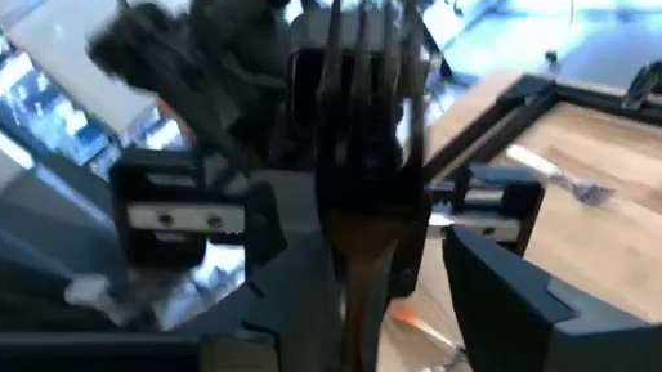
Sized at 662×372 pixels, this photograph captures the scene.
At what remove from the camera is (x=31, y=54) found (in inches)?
102.82

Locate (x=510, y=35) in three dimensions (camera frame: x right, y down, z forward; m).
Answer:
(1.175, -0.983, 2.644)

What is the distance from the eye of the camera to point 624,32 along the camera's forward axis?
200.5 cm

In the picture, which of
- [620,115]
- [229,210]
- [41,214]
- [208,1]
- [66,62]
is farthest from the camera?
[66,62]

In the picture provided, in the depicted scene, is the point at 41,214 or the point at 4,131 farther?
the point at 4,131

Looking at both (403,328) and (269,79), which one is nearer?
(269,79)

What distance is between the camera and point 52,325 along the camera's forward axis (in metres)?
1.737

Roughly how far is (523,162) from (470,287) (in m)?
0.483

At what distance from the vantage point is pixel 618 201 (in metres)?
0.407

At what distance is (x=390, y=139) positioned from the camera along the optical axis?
101 mm

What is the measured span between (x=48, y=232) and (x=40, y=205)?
0.244 meters

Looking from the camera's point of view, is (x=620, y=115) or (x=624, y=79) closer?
(x=620, y=115)

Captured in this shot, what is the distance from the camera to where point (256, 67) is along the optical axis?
0.230 m

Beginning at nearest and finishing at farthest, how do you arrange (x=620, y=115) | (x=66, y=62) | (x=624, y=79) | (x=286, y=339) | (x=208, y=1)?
(x=286, y=339) → (x=208, y=1) → (x=620, y=115) → (x=624, y=79) → (x=66, y=62)

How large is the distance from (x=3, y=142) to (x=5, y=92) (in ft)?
1.041

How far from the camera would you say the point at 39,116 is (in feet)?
9.007

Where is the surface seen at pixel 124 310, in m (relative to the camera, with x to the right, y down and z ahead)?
(-0.861, 0.521, 1.789)

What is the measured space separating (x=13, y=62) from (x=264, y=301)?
3289 mm

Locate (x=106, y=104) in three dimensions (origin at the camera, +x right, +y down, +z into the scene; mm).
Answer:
(-1492, -541, 2820)

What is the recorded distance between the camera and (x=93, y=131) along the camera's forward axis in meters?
2.870

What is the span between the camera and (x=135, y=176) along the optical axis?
0.591 ft

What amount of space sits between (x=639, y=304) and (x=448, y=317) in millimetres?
170

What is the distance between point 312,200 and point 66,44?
3094 millimetres
